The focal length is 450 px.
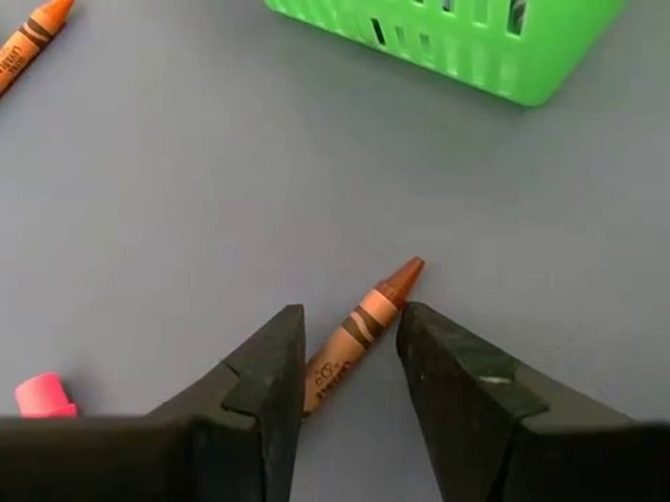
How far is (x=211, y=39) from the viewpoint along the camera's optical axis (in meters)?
0.14

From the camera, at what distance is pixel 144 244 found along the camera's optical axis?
122mm

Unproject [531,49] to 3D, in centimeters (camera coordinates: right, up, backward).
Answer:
(3.9, 4.0, -9.2)

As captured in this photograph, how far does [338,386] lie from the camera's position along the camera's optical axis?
104 mm

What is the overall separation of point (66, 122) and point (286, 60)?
7.2 centimetres

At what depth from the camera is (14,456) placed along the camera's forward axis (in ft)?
0.11

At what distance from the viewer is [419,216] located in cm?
11.1

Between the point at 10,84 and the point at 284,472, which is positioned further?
the point at 10,84

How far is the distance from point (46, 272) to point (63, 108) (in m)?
0.05

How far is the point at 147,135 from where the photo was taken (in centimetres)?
13.1

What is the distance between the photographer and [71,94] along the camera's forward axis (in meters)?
0.14

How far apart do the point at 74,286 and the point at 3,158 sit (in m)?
0.05

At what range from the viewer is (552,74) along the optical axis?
0.333 feet

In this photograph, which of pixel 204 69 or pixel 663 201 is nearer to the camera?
pixel 663 201

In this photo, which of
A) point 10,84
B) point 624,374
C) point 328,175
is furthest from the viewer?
point 10,84

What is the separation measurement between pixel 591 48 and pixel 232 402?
11.7cm

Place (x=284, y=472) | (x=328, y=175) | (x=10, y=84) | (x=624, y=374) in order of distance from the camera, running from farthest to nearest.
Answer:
(x=10, y=84) > (x=328, y=175) > (x=624, y=374) > (x=284, y=472)

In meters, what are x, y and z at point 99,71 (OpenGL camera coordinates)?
(-0.075, 0.057, -0.140)

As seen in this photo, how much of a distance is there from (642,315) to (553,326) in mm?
18

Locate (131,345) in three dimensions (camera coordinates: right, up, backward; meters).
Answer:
(-0.053, -0.025, -0.116)

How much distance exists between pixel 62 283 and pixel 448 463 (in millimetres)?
110

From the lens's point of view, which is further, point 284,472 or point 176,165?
point 176,165

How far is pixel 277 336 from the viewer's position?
0.08 metres
